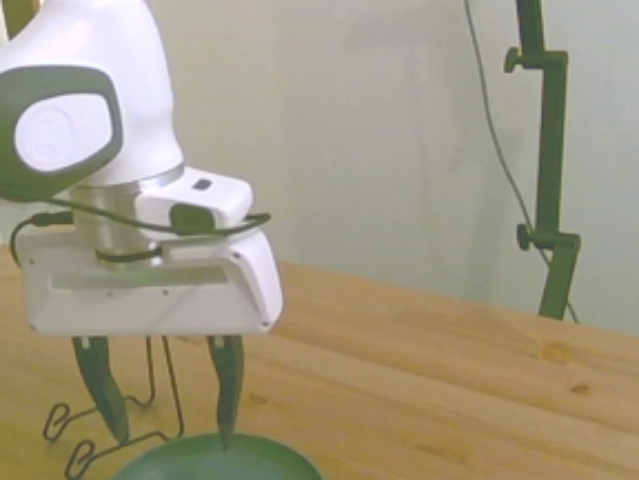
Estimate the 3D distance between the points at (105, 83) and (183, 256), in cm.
14.2
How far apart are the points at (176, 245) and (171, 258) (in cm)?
2.0
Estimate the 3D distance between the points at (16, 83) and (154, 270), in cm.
18.7
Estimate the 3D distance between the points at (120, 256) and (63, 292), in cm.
7.0
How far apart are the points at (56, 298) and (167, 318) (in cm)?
9.0
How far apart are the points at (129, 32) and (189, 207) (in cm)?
12.6
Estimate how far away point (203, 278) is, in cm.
62.0
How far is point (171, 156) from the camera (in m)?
0.614
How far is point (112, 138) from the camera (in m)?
0.562
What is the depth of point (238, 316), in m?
0.616
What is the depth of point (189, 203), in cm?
59.3
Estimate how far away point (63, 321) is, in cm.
66.4
